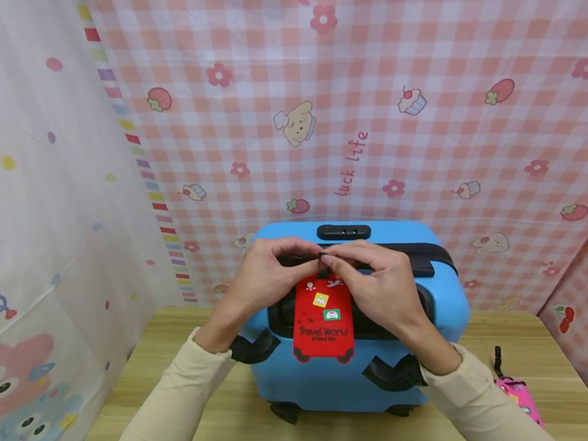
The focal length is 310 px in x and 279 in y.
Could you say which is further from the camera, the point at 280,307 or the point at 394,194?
the point at 394,194

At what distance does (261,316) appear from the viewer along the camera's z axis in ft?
1.25

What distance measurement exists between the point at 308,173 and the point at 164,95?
265 millimetres

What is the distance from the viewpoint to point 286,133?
49.4 centimetres

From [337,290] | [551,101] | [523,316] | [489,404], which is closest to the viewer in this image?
[489,404]

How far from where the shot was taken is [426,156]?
0.51m

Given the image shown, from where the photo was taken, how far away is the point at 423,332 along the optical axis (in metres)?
0.29

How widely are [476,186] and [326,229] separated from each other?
1.004ft

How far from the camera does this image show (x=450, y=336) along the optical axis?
0.37 meters

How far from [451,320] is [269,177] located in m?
0.37

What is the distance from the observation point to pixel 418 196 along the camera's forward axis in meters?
0.56

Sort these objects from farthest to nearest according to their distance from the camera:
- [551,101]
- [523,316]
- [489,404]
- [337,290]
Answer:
[523,316] → [551,101] → [337,290] → [489,404]

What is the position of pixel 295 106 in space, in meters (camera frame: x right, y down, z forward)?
(0.003, -0.192, 0.465)

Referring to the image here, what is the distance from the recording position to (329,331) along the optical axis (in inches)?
13.34

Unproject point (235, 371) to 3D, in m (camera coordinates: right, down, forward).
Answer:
(-0.122, 0.352, 0.648)

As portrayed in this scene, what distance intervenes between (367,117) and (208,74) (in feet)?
0.82

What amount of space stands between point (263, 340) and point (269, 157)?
32.1cm

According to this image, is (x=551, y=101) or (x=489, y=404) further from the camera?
(x=551, y=101)

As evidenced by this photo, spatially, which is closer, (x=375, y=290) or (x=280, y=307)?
(x=375, y=290)

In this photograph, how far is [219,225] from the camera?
64.0 centimetres

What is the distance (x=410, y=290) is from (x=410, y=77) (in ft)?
1.13

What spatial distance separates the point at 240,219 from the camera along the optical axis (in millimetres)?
627

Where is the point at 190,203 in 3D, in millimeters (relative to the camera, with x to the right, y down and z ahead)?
(-201, -38, 605)
